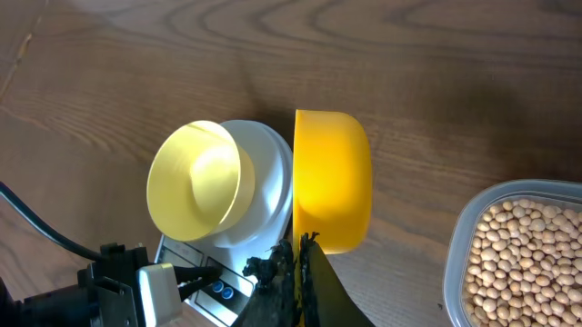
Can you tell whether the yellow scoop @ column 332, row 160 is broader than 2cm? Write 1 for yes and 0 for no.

1

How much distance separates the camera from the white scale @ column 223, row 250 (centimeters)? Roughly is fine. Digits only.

32

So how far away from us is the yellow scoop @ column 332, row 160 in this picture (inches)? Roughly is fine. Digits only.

4

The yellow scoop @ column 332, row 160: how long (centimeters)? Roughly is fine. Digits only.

6

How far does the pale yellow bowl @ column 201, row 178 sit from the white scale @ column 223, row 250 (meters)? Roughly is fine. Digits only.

0.08

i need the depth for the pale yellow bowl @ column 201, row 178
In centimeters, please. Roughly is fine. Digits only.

33

